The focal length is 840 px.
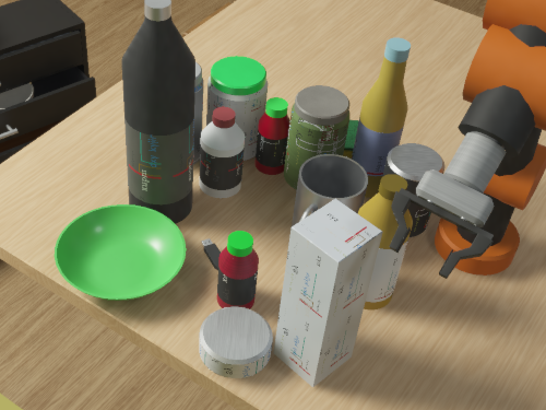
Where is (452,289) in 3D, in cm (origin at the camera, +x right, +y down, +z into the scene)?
(22.9, 10.8, 109.5)

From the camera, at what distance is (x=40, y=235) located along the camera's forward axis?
110.2 cm

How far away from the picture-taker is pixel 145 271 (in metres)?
1.066

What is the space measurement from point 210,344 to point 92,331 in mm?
1175

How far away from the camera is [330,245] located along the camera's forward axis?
0.837 m

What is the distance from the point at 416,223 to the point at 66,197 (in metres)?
0.479

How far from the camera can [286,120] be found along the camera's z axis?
3.874 feet

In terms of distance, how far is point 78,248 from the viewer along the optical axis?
3.517 ft

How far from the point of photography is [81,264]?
1062mm

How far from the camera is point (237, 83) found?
1158 millimetres

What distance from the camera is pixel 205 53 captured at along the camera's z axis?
144.6 centimetres

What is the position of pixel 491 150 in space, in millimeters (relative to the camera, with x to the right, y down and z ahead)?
(200, -49, 792)

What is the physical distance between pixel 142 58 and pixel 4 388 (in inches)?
47.59

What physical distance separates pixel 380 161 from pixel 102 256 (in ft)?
1.302

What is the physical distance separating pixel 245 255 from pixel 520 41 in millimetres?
378

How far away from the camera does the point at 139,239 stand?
3.617ft

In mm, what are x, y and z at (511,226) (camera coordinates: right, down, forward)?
(314, 29, 1139)
